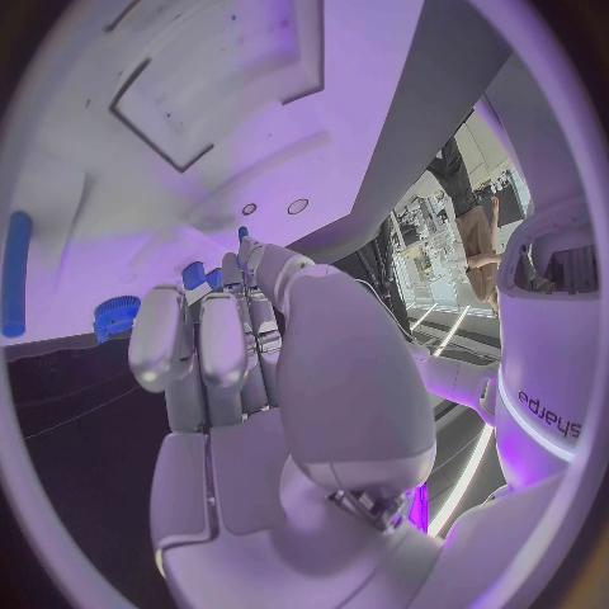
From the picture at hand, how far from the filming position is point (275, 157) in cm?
9.6

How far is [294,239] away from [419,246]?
306.7 cm

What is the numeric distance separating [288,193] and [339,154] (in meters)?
0.05

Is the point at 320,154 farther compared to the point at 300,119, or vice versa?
the point at 320,154

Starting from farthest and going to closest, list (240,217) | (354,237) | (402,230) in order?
(402,230)
(354,237)
(240,217)

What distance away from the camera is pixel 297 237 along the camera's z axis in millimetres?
252

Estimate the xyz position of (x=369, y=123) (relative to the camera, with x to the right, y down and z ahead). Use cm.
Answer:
(5.4, -10.9, 9.4)

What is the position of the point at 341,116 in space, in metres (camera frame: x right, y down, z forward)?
(0.028, -0.098, 0.083)

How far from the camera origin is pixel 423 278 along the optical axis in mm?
2603

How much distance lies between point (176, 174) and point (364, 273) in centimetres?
69.7

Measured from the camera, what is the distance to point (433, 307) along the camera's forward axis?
3.61 metres

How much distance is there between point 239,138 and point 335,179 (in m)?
0.11

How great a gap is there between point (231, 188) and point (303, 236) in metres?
0.17

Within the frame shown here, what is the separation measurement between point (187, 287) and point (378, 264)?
2.296 ft

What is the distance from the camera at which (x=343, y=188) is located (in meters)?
0.17

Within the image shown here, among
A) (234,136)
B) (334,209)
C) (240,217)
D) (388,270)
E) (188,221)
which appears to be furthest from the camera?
(388,270)

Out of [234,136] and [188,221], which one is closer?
[234,136]

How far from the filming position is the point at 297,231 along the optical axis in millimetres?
227

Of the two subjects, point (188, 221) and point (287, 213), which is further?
point (287, 213)

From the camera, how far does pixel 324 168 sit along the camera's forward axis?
0.13 metres

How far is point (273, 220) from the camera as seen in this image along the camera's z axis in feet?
0.55

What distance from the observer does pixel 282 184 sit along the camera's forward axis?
0.12 m

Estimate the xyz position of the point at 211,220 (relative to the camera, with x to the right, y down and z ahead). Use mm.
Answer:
(-69, -53, 118)
